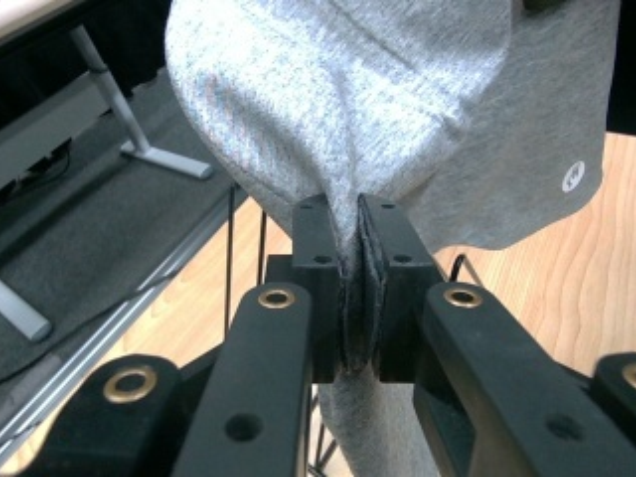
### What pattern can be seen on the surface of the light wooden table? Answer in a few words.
Wood grain

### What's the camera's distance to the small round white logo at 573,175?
About 0.201 m

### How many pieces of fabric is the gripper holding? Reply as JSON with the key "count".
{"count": 1}

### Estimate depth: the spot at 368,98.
About 0.142 m

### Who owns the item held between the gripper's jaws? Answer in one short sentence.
I can't tell from the photo who owns it.

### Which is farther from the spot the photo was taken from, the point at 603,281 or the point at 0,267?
The point at 0,267

